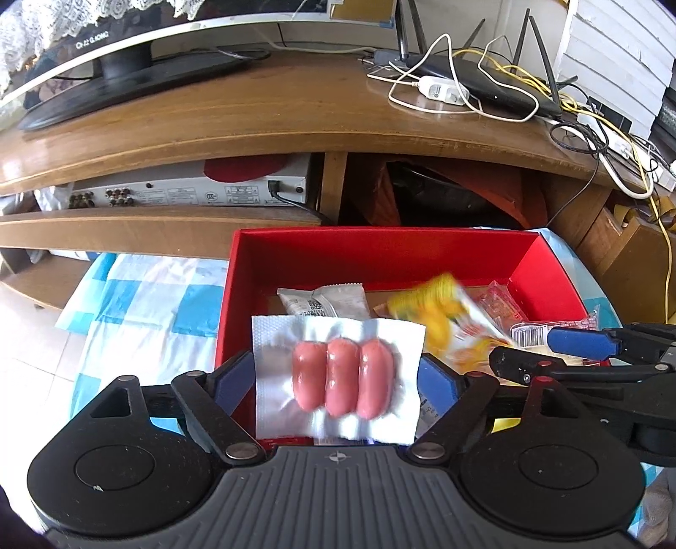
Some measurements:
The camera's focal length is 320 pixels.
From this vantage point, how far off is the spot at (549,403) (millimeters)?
77
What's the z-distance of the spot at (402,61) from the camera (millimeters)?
364
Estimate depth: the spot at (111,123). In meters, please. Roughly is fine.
0.25
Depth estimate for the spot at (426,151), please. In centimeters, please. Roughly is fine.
24
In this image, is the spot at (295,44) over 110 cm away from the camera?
No.
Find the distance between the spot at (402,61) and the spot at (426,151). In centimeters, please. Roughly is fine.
24
